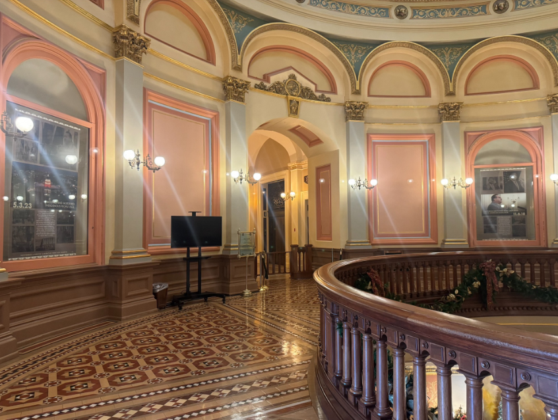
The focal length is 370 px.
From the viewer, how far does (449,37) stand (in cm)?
1018

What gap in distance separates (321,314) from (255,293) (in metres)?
5.08

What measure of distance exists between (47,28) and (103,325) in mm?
4236

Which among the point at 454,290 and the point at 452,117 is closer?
the point at 454,290

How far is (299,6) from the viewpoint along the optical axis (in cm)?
918

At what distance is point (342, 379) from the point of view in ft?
8.34

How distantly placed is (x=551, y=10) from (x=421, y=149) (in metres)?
4.53

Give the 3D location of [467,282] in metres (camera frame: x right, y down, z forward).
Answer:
(3.18, 1.22, 6.30)

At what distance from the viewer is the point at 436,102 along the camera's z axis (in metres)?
10.7

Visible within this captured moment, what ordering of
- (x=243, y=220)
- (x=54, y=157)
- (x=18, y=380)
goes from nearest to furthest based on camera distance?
1. (x=18, y=380)
2. (x=54, y=157)
3. (x=243, y=220)

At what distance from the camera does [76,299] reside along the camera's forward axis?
5.44 m

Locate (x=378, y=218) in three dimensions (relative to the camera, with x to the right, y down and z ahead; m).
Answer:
(2.79, 0.25, 10.49)

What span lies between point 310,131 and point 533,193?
20.6 feet

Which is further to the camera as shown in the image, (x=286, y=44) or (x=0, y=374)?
(x=286, y=44)

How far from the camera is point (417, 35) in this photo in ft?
33.6

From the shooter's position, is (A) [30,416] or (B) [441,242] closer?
(A) [30,416]

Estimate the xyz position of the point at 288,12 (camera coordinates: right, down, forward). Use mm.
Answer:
(233, -4820, 9117)

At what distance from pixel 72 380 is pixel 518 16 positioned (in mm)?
12194

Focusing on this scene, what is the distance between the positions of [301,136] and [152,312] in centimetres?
682

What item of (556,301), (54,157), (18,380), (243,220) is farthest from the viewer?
(243,220)

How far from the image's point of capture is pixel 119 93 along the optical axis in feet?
20.3

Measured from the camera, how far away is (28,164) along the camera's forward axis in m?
4.82

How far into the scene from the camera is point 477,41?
1017 centimetres
